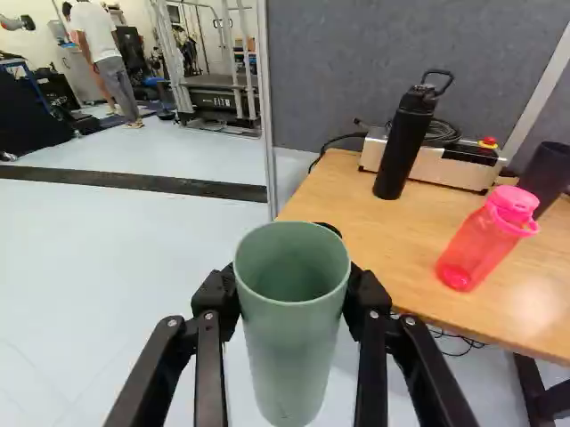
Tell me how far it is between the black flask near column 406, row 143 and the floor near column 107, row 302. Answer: approx. 145.1 centimetres
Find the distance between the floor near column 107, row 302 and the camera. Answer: approx. 106.4 centimetres
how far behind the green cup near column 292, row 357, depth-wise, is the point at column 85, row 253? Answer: approx. 118.8 centimetres
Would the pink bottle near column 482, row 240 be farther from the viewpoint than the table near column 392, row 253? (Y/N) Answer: N
